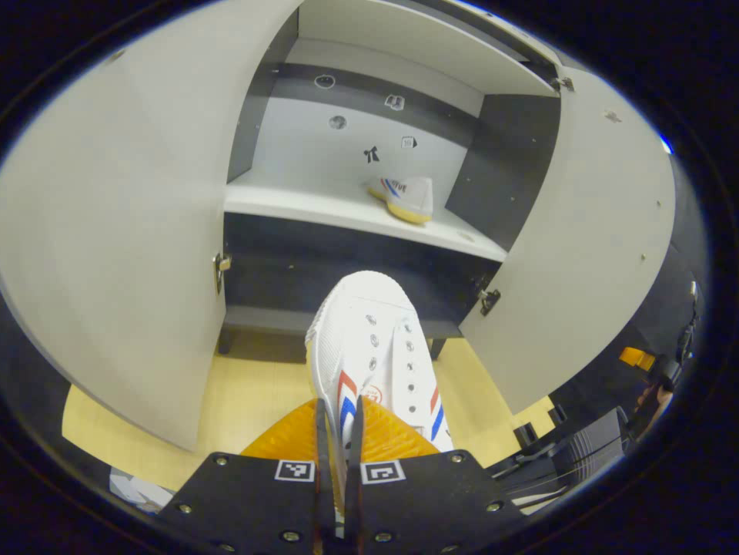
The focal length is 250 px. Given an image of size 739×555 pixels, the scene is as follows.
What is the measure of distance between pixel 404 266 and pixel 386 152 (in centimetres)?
24.7

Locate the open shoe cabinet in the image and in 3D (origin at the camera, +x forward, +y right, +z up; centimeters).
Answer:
(347,162), at (39.1, -3.3, 23.2)

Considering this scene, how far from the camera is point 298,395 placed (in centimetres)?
28.7

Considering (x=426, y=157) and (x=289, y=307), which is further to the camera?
(x=426, y=157)

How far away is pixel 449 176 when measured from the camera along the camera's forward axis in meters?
0.442

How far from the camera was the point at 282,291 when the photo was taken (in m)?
0.316

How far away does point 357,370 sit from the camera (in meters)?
0.133

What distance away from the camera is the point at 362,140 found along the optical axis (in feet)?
1.219

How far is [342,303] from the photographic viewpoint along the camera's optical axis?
16.3 centimetres

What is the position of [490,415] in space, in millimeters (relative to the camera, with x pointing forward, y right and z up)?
(326, 221, -268)

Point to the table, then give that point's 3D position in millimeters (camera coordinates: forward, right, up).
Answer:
(247, 401), at (251, -152, -183)

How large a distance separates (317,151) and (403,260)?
28.6 cm

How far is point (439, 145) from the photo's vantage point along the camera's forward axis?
40.2 cm

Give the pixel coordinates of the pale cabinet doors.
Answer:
(108, 254)

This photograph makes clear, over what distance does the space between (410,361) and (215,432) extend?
0.261 metres

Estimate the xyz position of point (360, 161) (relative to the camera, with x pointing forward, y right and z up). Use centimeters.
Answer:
(39.5, -1.0, 23.5)

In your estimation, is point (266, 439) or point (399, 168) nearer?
point (266, 439)

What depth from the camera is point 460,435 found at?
0.284 metres

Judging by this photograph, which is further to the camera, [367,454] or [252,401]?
[252,401]

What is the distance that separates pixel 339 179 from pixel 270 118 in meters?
0.180
